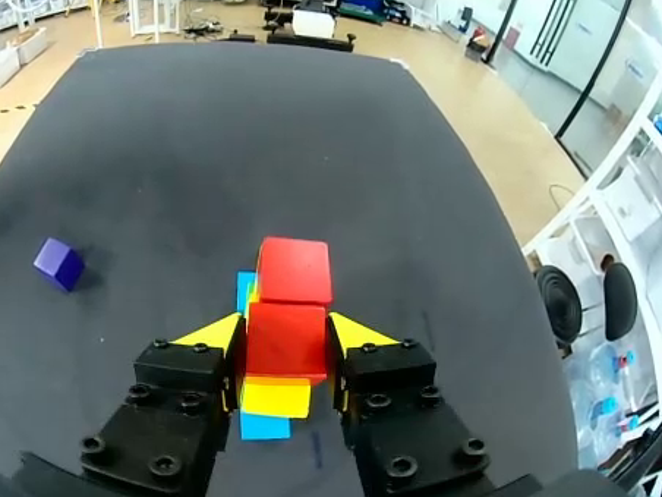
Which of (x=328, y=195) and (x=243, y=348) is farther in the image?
(x=328, y=195)

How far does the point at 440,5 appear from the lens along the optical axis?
3.21 m

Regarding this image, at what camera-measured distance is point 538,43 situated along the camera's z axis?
2.43 m

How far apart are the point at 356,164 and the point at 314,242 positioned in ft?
0.77

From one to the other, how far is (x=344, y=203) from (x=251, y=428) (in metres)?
0.23

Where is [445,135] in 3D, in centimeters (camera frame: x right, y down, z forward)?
(18.3, -16.9, 43.7)

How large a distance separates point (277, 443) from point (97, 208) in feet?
0.86

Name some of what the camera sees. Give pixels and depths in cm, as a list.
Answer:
- purple cube [59,261]: 17.4 cm

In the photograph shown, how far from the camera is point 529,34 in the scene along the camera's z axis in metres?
2.49

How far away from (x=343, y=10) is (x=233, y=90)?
347.2 cm

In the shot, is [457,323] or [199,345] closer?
[199,345]

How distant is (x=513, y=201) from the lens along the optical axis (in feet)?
5.54

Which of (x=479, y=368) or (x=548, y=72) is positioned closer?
(x=479, y=368)

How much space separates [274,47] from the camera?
1.575 feet

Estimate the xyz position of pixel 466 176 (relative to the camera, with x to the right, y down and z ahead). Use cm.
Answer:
(18.9, -9.3, 39.2)

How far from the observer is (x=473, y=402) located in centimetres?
23.1

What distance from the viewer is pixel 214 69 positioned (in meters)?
0.40

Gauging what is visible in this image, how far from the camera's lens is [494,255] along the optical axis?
326 millimetres
